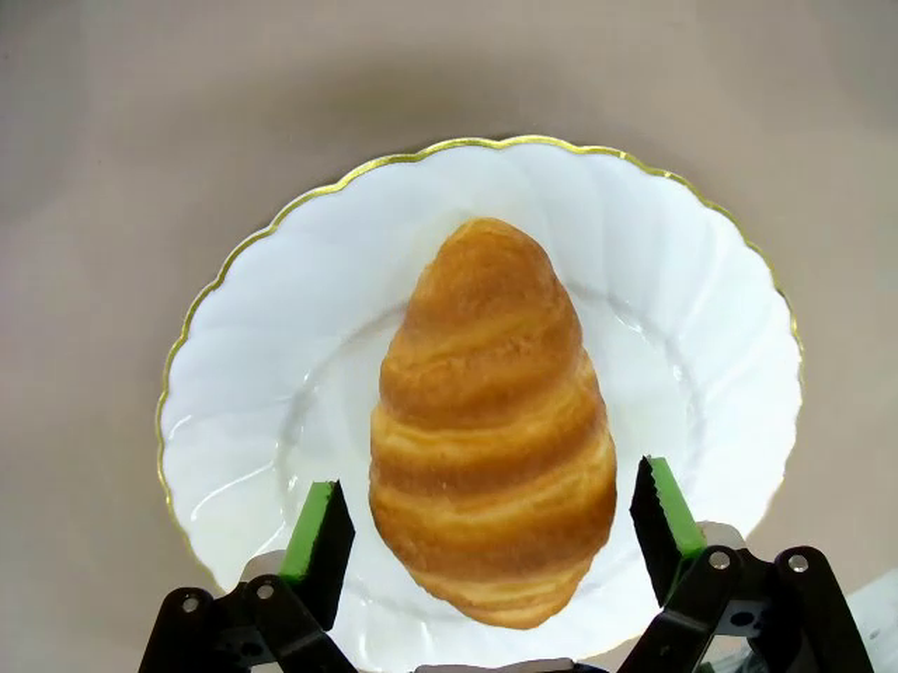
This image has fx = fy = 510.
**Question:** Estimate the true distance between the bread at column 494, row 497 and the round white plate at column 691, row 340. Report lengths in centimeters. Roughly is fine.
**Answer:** 8cm

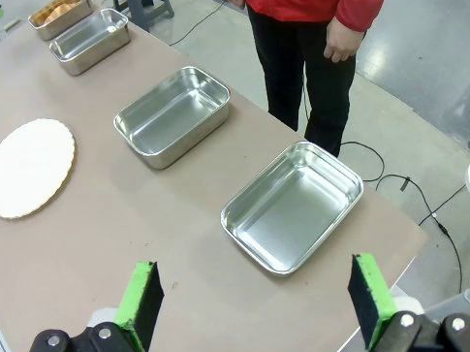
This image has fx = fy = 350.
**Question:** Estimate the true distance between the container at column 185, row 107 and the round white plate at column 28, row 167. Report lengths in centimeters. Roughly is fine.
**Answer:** 33cm

